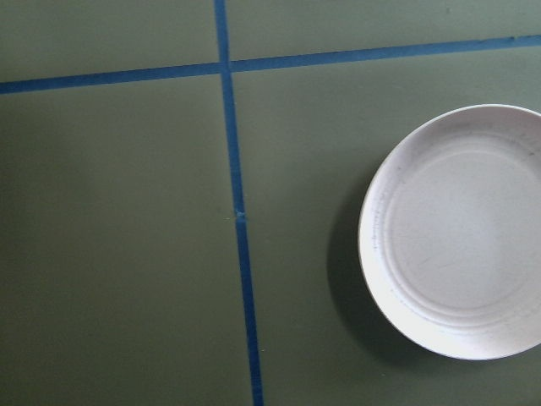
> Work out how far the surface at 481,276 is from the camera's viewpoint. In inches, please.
14.5 in.
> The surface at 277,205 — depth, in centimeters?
36.5 cm.
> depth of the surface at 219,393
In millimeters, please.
370 mm.
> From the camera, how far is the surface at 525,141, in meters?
0.364 m.
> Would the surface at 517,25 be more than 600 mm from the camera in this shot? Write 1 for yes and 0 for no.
0
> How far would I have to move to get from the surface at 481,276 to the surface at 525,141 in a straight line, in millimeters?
132 mm.
